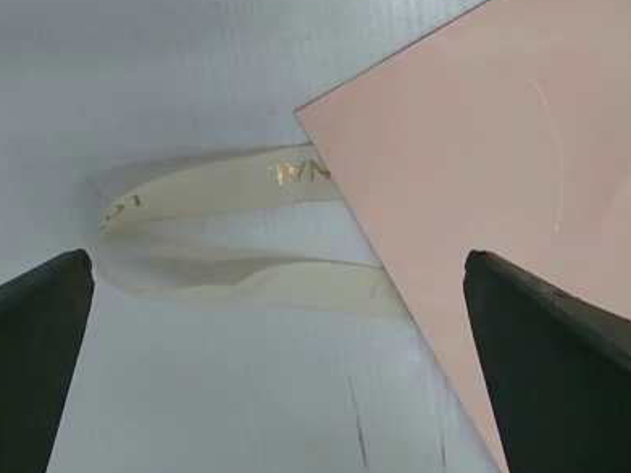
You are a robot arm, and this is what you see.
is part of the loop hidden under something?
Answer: yes, part of it is covered
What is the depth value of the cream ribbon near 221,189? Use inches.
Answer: It's about 10 inches away.
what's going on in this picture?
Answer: a gripper's two dark fingers are over a pale surface where a looped cream ribbon with gold lettering is partly covered by a flat pink sheet.
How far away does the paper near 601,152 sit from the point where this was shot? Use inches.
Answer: Somewhere near 11 inches.
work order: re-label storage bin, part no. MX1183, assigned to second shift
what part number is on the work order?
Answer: the part number is MX1183.
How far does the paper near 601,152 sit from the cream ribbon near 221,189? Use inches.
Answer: That's roughly 6 inches.
